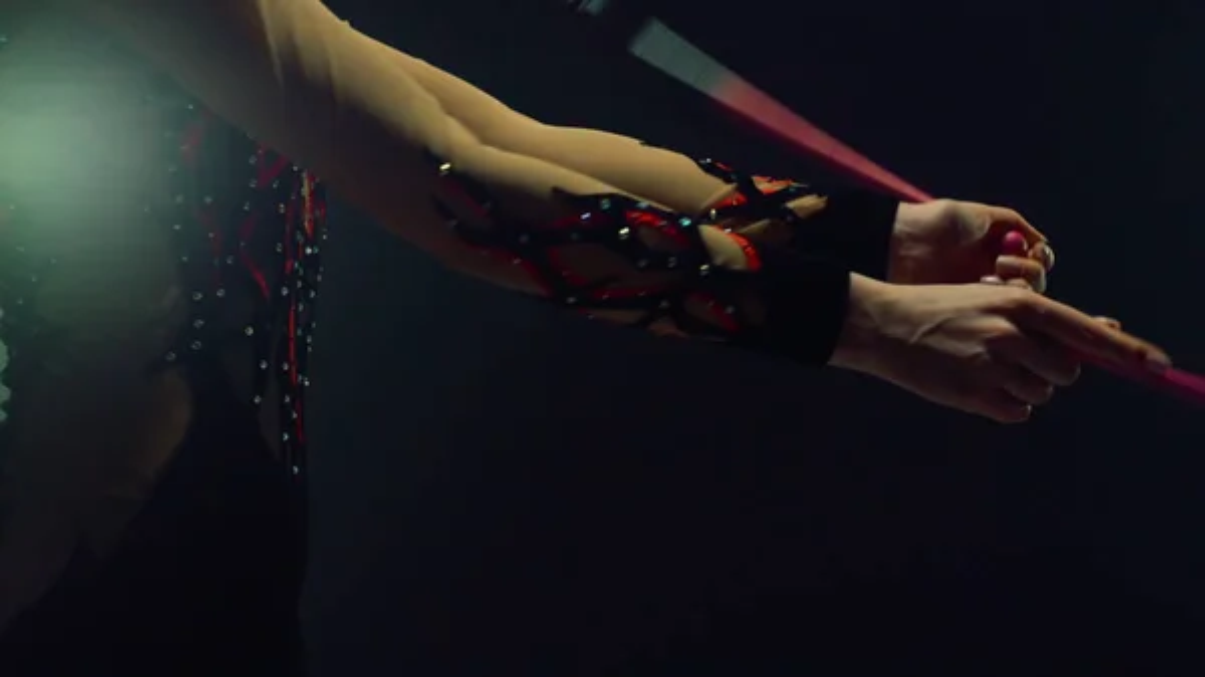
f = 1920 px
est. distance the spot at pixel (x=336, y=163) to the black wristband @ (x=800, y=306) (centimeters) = 26.6
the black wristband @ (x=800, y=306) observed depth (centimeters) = 106.0
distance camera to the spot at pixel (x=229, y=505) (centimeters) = 113.9
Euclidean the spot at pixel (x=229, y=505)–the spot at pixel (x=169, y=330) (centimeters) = 11.2
